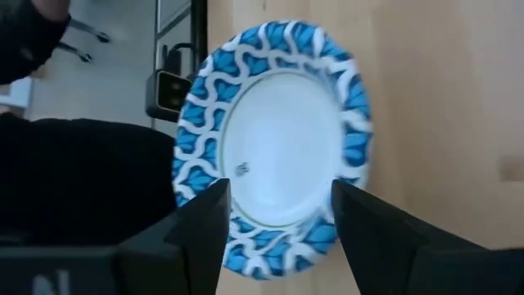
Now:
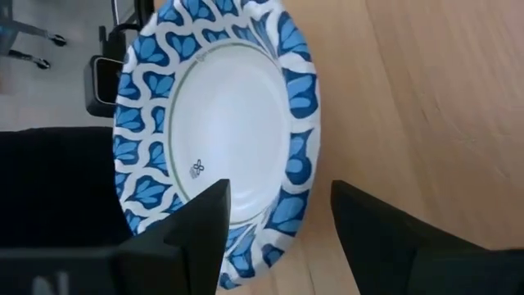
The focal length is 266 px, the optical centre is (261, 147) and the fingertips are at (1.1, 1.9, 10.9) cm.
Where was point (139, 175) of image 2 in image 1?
[193, 164]
